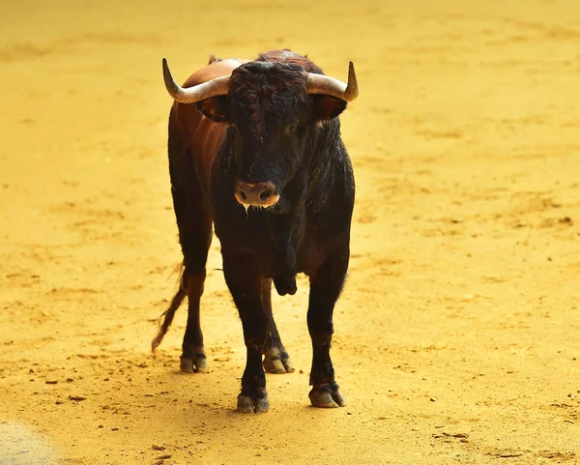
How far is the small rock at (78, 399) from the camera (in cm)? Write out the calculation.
Edges: (68, 396), (85, 399)
Actual size: about 9.2 cm
Size in the image = sqrt((85 - 68)^2 + (399 - 396)^2) = 17 px
Focal length: about 2370 px
Distance from the camera = focal length * actual size / size in the image = 2370 * 9.2 / 17 = 1282.6 cm
